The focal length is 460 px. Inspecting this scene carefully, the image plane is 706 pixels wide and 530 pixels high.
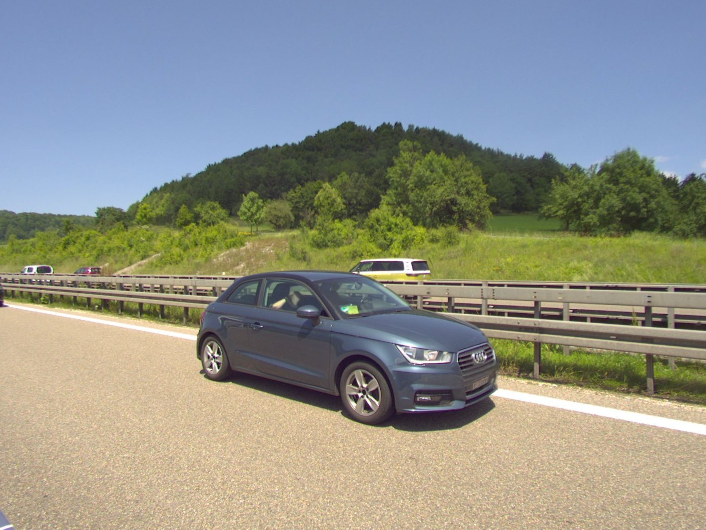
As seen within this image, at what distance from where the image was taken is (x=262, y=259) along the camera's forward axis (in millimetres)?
49324

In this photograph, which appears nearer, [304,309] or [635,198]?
[304,309]

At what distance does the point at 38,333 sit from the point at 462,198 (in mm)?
48574

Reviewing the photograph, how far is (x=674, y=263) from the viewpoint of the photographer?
2488cm

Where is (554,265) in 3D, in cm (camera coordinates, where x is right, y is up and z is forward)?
(1229, -1, 2872)

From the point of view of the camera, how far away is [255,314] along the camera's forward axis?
5335 mm

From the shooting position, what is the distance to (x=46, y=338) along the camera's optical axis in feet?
31.0

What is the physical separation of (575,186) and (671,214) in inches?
460

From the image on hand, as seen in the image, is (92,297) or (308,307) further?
(92,297)

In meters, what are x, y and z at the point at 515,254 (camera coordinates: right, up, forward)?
(11.09, 0.69, 31.98)

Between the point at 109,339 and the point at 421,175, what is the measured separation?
52287 millimetres

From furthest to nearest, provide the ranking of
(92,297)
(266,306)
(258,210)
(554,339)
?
(258,210) → (92,297) → (554,339) → (266,306)

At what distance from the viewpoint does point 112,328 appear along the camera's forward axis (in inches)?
433

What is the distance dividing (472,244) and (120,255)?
5551 centimetres

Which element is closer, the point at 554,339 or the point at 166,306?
the point at 554,339

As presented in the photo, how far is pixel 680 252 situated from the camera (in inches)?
1003

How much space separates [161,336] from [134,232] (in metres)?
75.4

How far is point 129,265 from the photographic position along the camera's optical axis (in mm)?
64689

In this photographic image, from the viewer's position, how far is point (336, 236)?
45001 millimetres

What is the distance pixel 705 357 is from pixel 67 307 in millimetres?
19186

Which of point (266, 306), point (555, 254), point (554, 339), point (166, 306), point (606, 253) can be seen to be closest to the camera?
point (266, 306)

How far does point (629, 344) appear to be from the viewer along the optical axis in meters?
5.61

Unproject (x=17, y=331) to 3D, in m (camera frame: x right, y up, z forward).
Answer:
(-8.03, -1.54, 10.61)
